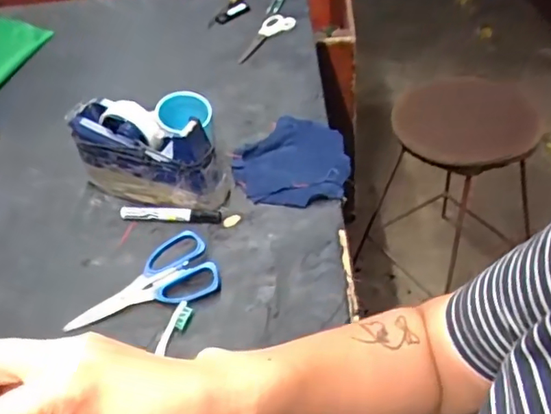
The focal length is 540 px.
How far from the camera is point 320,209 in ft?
2.280

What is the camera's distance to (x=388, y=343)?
364mm

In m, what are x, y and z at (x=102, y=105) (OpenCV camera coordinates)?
(-0.230, -0.134, 0.721)

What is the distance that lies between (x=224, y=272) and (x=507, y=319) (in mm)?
372

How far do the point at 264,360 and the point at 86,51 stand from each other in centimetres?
112.9

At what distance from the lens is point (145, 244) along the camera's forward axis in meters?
0.691

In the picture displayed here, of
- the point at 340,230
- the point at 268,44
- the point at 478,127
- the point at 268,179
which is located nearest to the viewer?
the point at 340,230

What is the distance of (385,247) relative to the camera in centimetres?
163.0

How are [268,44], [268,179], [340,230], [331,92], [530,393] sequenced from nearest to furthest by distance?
[530,393]
[340,230]
[268,179]
[268,44]
[331,92]

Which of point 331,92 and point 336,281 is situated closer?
point 336,281

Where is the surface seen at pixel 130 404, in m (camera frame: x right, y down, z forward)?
(-0.064, 0.087, 0.238)

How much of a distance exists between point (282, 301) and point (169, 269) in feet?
0.449

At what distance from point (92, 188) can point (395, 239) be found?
1.077m

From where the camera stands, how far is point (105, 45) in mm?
1272

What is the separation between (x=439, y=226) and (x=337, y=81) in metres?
0.630

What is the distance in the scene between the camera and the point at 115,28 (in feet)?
4.097

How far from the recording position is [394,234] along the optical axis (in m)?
1.627

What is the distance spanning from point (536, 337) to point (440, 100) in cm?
128.3

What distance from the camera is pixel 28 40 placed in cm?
112.1

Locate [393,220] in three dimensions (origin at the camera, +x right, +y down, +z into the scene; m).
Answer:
(0.342, 0.039, 1.578)

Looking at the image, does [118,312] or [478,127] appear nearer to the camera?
[118,312]

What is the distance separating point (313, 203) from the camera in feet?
2.294

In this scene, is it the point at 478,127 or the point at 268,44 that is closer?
the point at 268,44
